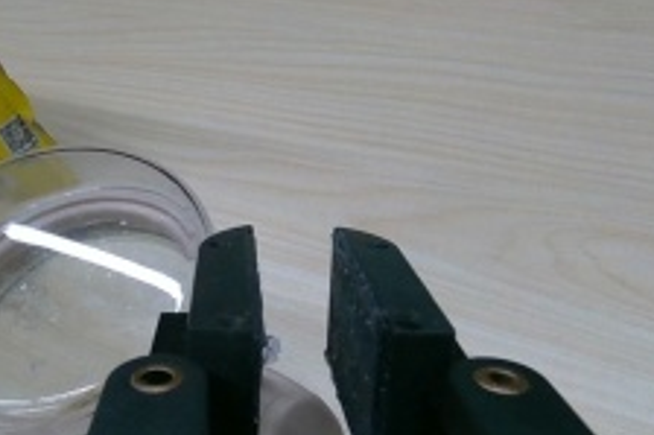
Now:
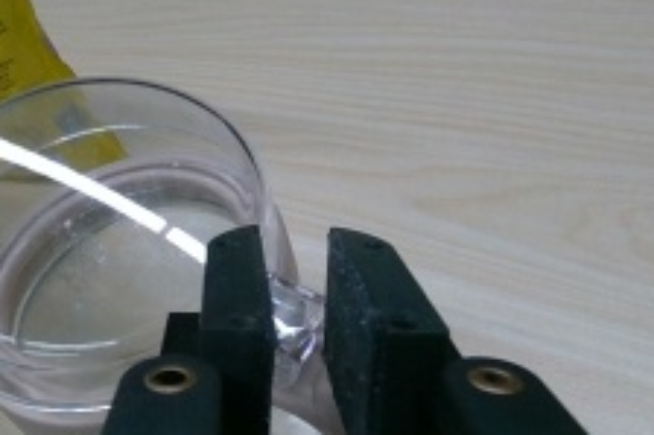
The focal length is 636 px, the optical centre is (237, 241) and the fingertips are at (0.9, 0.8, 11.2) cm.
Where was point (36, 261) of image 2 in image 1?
out of view
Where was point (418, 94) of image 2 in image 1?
[361, 114]
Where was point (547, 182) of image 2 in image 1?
[479, 204]
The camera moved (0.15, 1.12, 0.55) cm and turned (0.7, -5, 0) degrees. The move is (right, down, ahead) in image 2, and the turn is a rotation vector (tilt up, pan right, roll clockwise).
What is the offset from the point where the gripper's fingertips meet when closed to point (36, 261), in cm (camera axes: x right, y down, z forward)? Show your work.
Match in image 1: out of view, so can't triangulate
Estimated depth ≈ 14.2 cm
Right of the camera = (x − centre x) × depth ÷ focal length = (36 − 237) × 14.2 ÷ 636 = -4.5 cm
Down from the camera = (y − centre y) × depth ÷ focal length = (261 − 241) × 14.2 ÷ 636 = 0.4 cm
Offset = (right, down, depth) − fingertips = (-4.5, 0.4, 14.2) − (0.9, 0.8, 11.2) = (-5.4, -0.4, 3.0) cm
Between the fingers? no
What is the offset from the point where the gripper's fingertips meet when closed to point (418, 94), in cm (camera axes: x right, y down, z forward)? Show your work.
Match in image 1: (361, 114)
Lens distortion: small
With the camera's turn undone = (361, 114) rotated by (-0.7, 5, 0) degrees = (419, 119)
Shift in y = 119 − 94 = 25 px
Pixels from centre = 119 − 241 = -122 px
Depth = (focal length × move down − pixels from centre × move ahead) ÷ shift = (636 × 1.12 − (-122) × 0.55) ÷ 25 = (712.32 − (-67.1)) ÷ 25 = 779.42 ÷ 25 = 31.2 cm
Right of the camera = (x − centre x) × depth ÷ focal length = (418 − 237) × 31.2 ÷ 636 = 8.9 cm
Down from the camera = (y − centre y) × depth ÷ focal length = (94 − 241) × 31.2 ÷ 636 = -7.2 cm
Offset = (right, down, depth) − fingertips = (8.9, -7.2, 31.2) − (0.9, 0.8, 11.2) = (8.0, -8.0, 20.0) cm
Between the fingers? no
